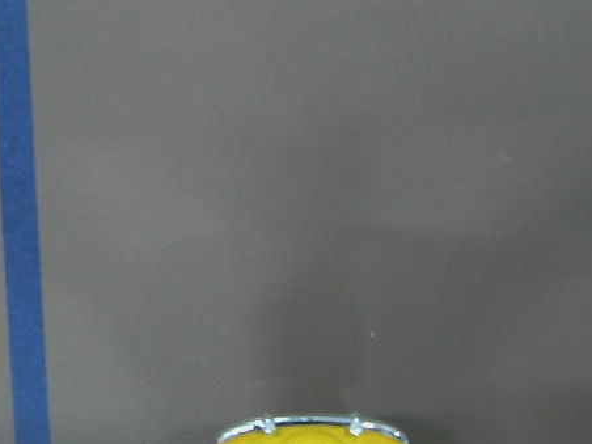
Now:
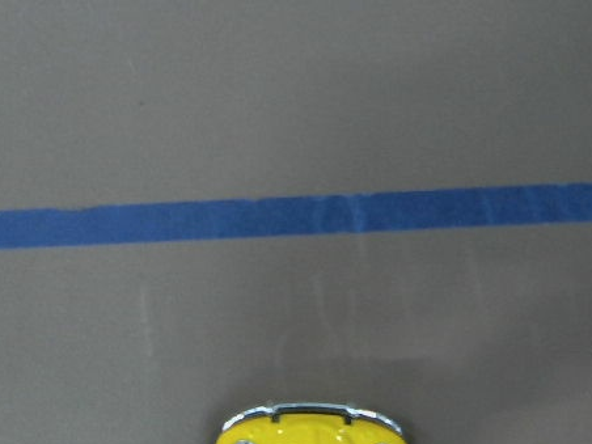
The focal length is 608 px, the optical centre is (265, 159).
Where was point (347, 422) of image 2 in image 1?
moved
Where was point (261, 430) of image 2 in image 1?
moved
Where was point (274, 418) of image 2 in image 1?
moved
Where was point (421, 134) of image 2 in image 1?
out of view
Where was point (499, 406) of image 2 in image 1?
out of view
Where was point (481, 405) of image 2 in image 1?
out of view
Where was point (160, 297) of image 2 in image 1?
out of view
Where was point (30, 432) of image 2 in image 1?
out of view
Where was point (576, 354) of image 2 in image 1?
out of view
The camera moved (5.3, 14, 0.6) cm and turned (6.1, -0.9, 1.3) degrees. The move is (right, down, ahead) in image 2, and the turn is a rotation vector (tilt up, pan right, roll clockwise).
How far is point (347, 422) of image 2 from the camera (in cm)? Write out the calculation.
In image 1: it moved, so can't triangulate
Depth ≈ 14.5 cm
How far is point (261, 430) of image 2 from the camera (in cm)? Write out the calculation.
In image 1: it moved, so can't triangulate
Depth ≈ 14.3 cm
